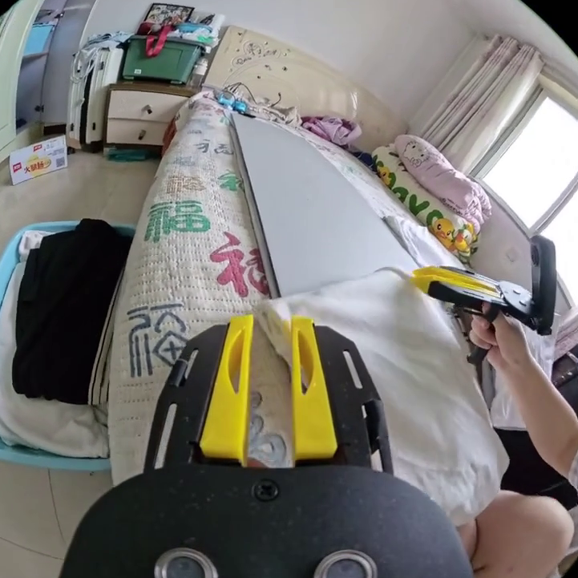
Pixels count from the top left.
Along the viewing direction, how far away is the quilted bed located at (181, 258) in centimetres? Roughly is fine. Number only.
24

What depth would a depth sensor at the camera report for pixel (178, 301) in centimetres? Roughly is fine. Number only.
21

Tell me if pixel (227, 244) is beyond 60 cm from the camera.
No.

